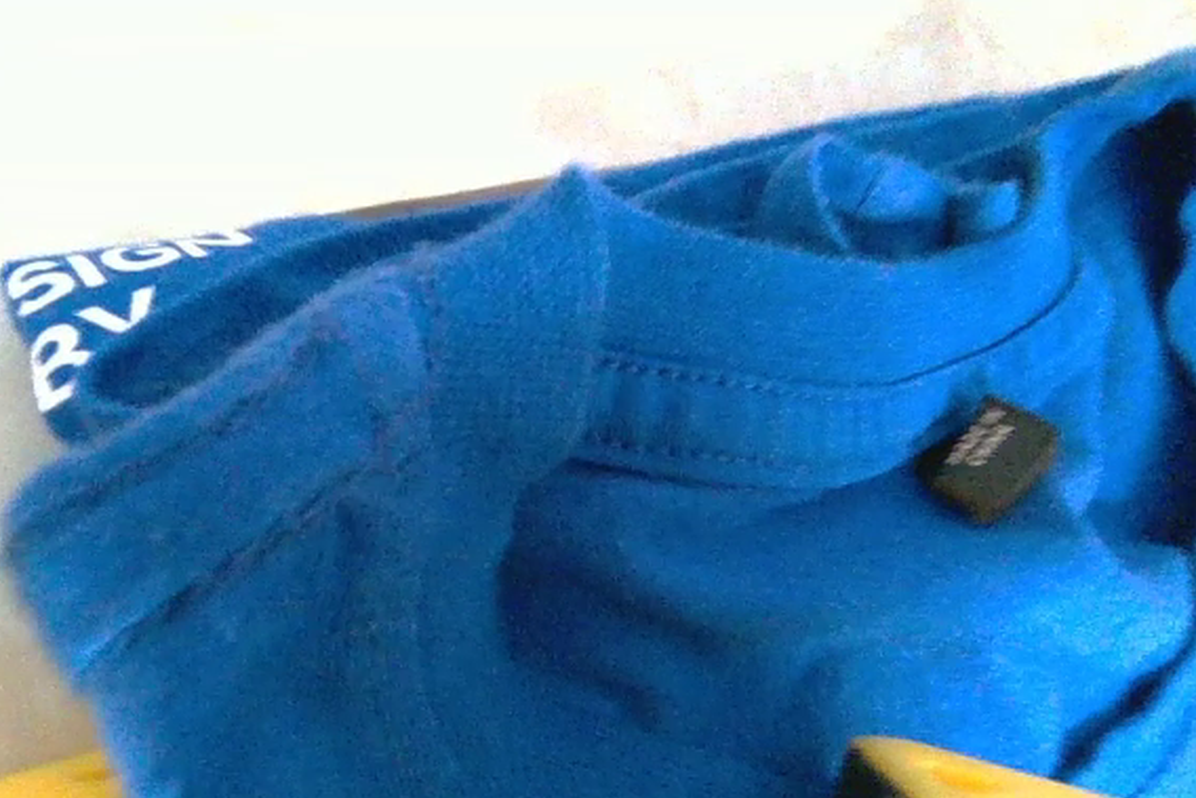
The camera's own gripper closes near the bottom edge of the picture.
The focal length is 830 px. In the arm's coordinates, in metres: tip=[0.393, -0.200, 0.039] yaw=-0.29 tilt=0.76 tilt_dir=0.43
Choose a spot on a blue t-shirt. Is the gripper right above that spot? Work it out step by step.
Blue t-shirt: pixel (634, 443)
Going straight down, the gripper lands at: (536, 774)
Gap right in the image ≈ 0.003 m
Gap up in the image ≈ 0.038 m
Image right, in the arm's axes = (cos(yaw), sin(yaw)) = (cos(-0.29), sin(-0.29)) = (0.958, -0.286)
Image up, in the arm's axes = (-sin(yaw), cos(yaw)) = (0.286, 0.958)
Move = gap right × image right + gap up × image up = 0.003 × (0.958, -0.286) + 0.038 × (0.286, 0.958) = (0.014, 0.036) m
New position = tip + move = (0.393, -0.200) + (0.014, 0.036) = (0.407, -0.164) m
Distance to move = √(0.014² + 0.036²) = 0.039 m
Lined up (within 0.02 m)? 0.039 ≥ 0.02, so no
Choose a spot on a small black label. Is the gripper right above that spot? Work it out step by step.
Small black label: pixel (980, 470)
Going straight down, the gripper lands at: (536, 774)
Gap right in the image ≈ 0.054 m
Gap up in the image ≈ 0.035 m
Image right, in the arm's axes = (cos(yaw), sin(yaw)) = (cos(-0.29), sin(-0.29)) = (0.958, -0.286)
Image up, in the arm's axes = (-sin(yaw), cos(yaw)) = (0.286, 0.958)
Move = gap right × image right + gap up × image up = 0.054 × (0.958, -0.286) + 0.035 × (0.286, 0.958) = (0.062, 0.018) m
New position = tip + move = (0.393, -0.200) + (0.062, 0.018) = (0.455, -0.182) m
Distance to move = √(0.062² + 0.018²) = 0.065 m
Lined up (within 0.02 m)? 0.065 ≥ 0.02, so no
